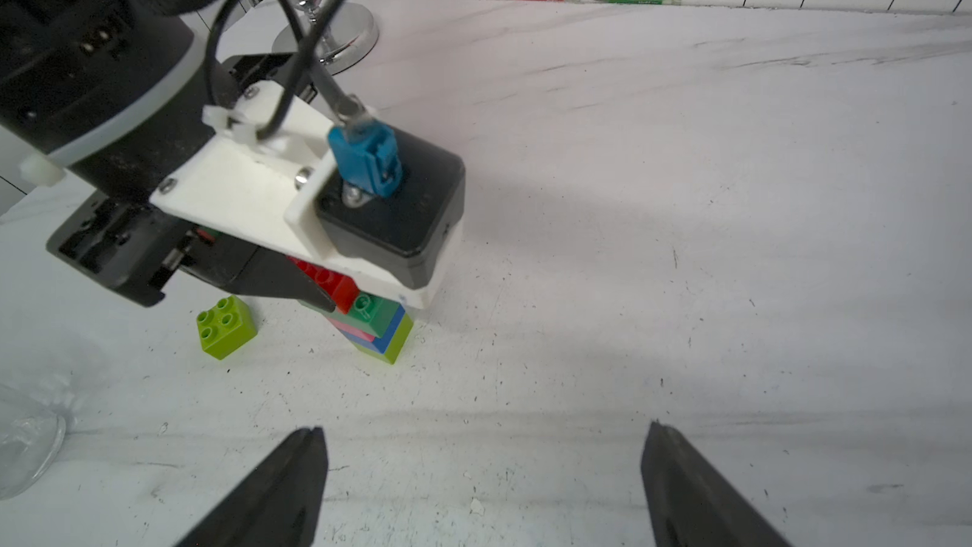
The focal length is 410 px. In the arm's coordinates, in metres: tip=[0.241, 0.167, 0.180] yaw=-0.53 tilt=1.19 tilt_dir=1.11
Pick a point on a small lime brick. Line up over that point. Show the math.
Small lime brick: at (225, 321)
Where the gripper would land: (538, 535)
Gap right in the image ~ -0.224 m
Gap up in the image ~ 0.121 m
Image right, in the arm's axes = (cos(yaw), sin(yaw)) = (cos(-0.53), sin(-0.53)) = (0.863, -0.506)
Image up, in the arm's axes = (-sin(yaw), cos(yaw)) = (0.506, 0.863)
Move = gap right * image right + gap up * image up = -0.224 * (0.863, -0.506) + 0.121 * (0.506, 0.863) = (-0.132, 0.218) m
Target = tip + move = (0.241, 0.167) + (-0.132, 0.218) = (0.109, 0.385) m
Distance to move = sqrt((-0.132)**2 + 0.218**2) = 0.255 m
Lined up before moving (within 0.02 m)? 0.255 >= 0.02, so no
